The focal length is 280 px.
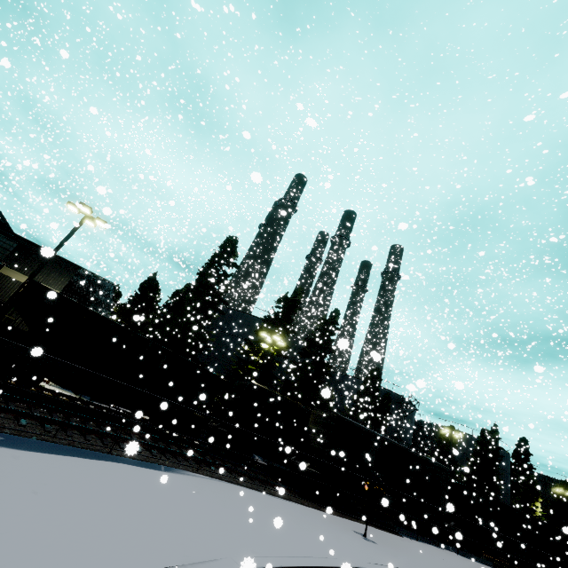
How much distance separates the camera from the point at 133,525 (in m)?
5.61

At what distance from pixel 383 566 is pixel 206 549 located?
755cm

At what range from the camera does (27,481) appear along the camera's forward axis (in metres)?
5.60

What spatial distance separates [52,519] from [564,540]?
3984 centimetres

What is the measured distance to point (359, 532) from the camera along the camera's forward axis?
13.5m

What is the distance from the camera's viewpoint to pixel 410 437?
42.1 meters

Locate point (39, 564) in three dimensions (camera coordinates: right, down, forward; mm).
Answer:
(-3173, 3645, 3686)

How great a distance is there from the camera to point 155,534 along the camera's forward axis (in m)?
5.63

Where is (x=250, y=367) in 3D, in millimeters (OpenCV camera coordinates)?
(-3142, 7918, 26812)

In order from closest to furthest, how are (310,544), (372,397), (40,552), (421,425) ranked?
1. (40,552)
2. (310,544)
3. (372,397)
4. (421,425)

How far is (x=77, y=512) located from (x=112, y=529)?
0.73m

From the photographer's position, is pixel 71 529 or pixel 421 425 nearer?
pixel 71 529

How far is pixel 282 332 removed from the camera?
28844 mm

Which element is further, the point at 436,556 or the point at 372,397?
the point at 372,397

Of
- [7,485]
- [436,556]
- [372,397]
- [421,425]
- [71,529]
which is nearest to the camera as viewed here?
[71,529]

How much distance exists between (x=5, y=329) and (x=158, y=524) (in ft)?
37.9

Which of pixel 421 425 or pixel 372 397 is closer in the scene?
pixel 372 397

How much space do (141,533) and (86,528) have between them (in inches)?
41.4

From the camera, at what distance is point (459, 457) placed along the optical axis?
45938 mm

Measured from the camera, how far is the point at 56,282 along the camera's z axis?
66.4 ft

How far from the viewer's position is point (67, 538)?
14.5ft

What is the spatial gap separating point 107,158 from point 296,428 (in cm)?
2319

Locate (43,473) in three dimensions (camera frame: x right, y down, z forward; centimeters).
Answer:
(-523, 413, 619)
